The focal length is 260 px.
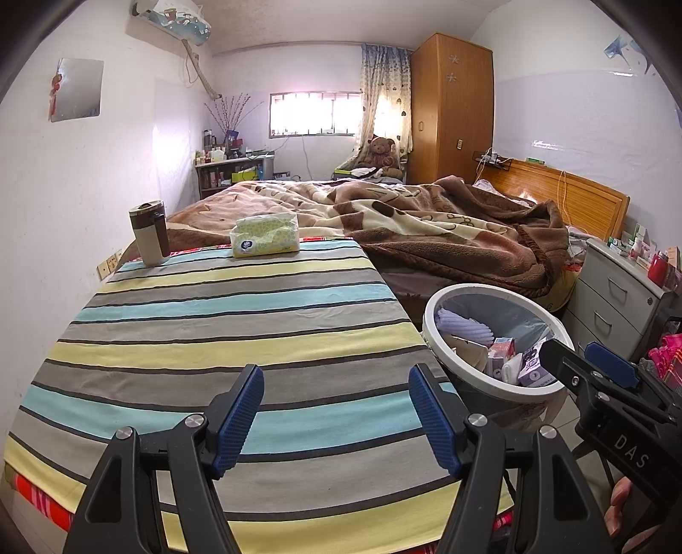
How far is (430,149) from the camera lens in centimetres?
189.2

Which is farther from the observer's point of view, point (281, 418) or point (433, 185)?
point (433, 185)

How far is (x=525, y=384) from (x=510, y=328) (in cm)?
12.9

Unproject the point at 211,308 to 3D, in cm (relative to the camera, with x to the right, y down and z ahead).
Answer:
(-18.2, 1.4, 34.4)

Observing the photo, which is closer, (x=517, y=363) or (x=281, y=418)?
(x=281, y=418)

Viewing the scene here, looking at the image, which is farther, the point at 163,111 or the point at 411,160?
the point at 411,160

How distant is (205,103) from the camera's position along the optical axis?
1.885 m

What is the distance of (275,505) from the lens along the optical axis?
13.9 centimetres

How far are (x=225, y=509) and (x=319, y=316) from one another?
24.8cm

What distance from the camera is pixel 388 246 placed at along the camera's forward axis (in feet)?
2.119

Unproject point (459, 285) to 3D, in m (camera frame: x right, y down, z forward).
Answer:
(0.197, -0.021, 0.395)

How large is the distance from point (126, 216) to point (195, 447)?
5.891 feet

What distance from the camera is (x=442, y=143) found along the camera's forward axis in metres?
1.741

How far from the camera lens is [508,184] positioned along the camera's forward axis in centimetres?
148.8

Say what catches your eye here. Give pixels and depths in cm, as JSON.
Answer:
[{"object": "tissue pack", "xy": [264, 234], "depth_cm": 50.0}, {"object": "brown travel mug", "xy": [149, 234], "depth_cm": 41.9}]

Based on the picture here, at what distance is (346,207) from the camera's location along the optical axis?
88.0 cm

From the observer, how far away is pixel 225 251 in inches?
20.58

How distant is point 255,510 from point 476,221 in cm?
110.0
